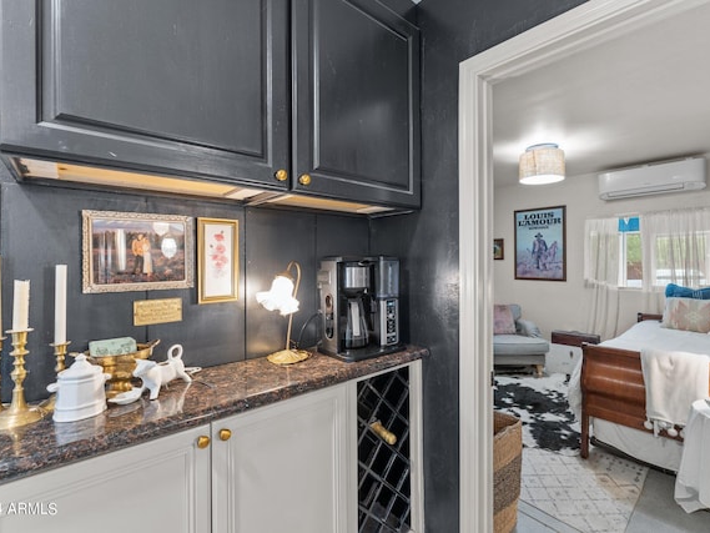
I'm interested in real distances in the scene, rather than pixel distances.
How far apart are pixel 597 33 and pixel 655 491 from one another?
257cm

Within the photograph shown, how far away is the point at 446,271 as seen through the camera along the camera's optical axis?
1502mm

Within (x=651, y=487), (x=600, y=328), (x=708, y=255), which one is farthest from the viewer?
(x=600, y=328)

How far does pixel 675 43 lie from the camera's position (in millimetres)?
1790

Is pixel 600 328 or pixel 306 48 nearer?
pixel 306 48

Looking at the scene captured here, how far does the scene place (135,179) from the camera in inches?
42.3

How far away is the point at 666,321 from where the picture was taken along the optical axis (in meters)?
3.54

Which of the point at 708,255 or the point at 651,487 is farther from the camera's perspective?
the point at 708,255

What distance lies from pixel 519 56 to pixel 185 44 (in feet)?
3.56

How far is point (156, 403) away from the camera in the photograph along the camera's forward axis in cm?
100

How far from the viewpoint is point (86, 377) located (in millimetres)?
905

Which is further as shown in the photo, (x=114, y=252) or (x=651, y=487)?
(x=651, y=487)

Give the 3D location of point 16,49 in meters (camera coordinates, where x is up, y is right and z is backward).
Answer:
(0.45, -0.69, -0.76)

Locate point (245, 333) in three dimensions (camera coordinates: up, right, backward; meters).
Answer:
(-0.27, -0.44, -1.45)

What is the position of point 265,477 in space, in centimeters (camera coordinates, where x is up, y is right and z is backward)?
(-63, -27, -109)

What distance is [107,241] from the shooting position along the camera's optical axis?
116 centimetres

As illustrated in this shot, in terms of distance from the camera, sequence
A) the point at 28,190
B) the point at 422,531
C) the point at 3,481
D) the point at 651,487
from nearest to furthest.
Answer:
the point at 3,481 → the point at 28,190 → the point at 422,531 → the point at 651,487

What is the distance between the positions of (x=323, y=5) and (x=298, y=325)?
123 centimetres

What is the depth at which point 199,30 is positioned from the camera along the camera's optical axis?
1.00 metres

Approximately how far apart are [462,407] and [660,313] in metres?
4.13

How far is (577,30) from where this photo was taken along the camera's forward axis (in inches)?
43.5

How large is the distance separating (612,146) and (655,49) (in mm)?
1888

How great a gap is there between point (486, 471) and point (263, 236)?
1306 millimetres
